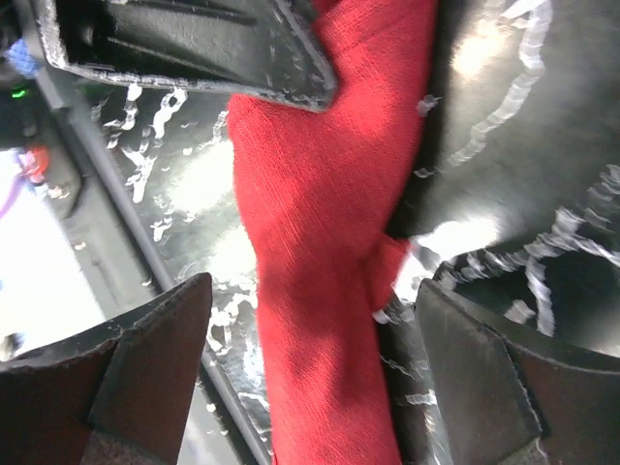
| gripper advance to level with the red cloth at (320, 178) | 1.9 cm |
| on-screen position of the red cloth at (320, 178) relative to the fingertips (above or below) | above |
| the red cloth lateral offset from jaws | right by 0.4 cm |
